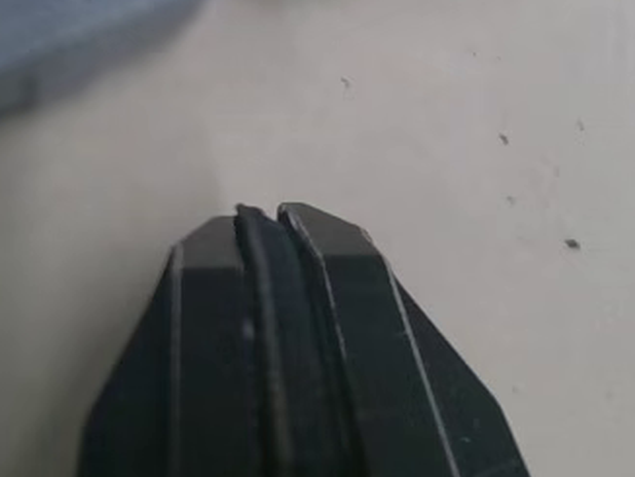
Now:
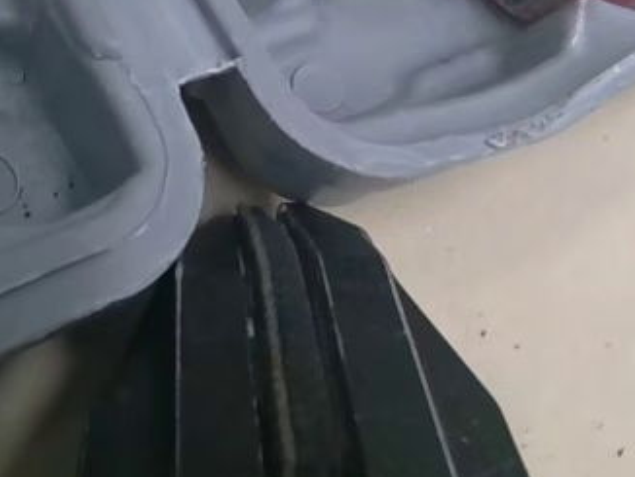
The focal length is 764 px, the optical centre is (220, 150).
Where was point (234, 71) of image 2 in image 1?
out of view
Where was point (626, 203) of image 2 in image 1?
out of view
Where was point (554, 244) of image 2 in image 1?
out of view
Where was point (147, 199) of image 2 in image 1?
out of view
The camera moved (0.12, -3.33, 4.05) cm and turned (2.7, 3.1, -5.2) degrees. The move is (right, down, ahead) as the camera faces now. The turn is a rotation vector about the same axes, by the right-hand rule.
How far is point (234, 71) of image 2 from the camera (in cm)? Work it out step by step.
Same point in image 1: out of view, so can't triangulate
Depth ≈ 8.8 cm
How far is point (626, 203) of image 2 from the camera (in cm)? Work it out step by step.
Same point in image 1: out of view, so can't triangulate
Depth ≈ 12.3 cm
